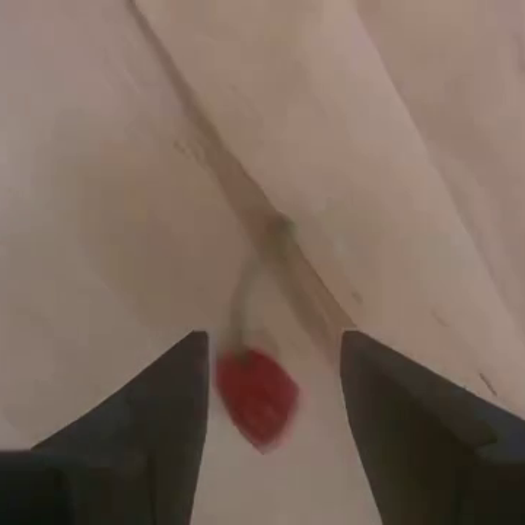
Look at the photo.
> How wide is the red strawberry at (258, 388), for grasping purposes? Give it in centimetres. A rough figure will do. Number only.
3
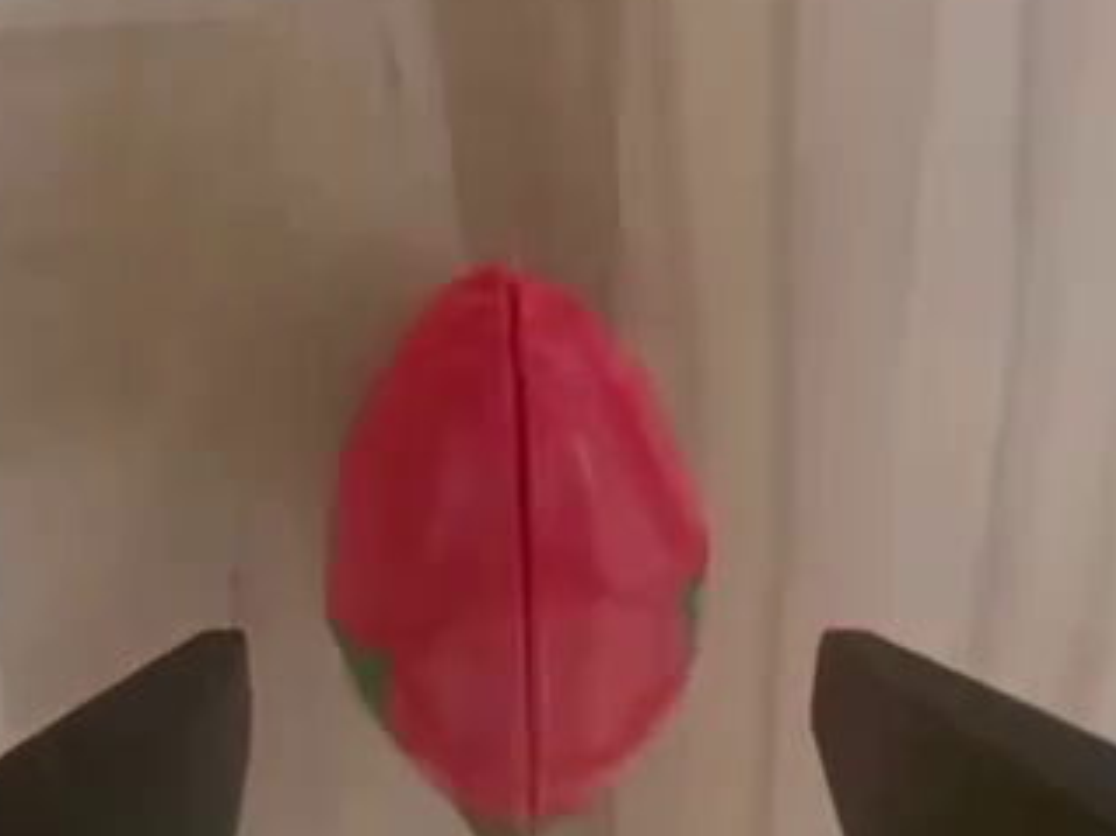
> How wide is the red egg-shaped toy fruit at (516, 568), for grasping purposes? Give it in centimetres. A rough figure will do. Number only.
5
